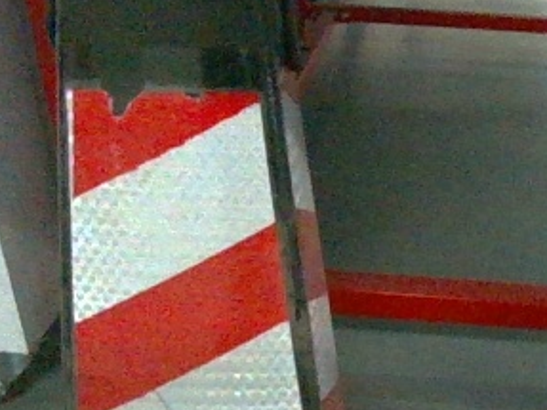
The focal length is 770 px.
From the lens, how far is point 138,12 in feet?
1.280

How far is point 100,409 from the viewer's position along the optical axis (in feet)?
1.528

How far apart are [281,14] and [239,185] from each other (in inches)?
3.60

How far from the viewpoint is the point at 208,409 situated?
46.4 cm

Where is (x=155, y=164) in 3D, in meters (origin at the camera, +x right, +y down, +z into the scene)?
(-0.060, -0.020, 0.411)

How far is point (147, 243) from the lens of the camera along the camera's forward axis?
42.6 cm

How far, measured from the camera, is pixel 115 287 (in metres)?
0.436

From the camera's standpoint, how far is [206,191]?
0.414 meters

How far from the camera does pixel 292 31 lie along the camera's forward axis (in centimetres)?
41.5

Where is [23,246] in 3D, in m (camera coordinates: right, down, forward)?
(-0.261, 0.047, 0.854)

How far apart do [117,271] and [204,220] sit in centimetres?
5.8

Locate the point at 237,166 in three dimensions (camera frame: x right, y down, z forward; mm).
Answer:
(-18, -20, 409)

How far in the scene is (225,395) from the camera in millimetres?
459

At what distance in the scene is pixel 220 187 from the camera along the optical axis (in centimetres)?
41.3
